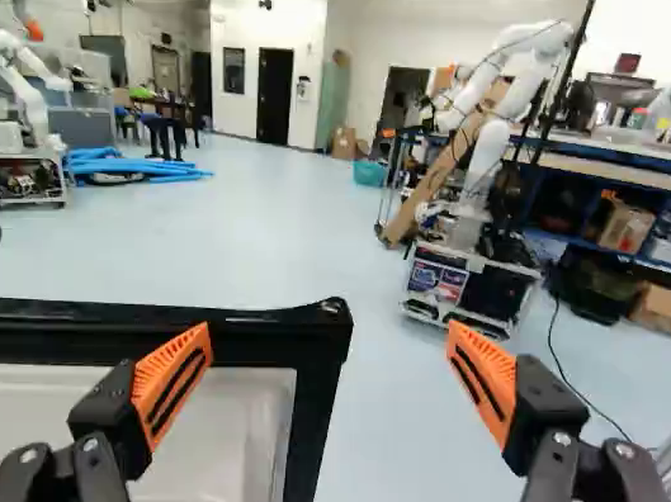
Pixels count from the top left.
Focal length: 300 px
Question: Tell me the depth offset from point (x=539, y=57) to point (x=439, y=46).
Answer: 4.91 meters

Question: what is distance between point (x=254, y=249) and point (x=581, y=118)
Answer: 2.63 meters

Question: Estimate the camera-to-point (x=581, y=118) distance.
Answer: 2.29 meters

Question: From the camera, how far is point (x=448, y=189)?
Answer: 2.43 meters

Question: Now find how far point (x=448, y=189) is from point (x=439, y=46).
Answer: 5.37 meters

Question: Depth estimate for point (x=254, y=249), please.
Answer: 2.15 meters

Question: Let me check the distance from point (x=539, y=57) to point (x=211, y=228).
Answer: 2.21 meters

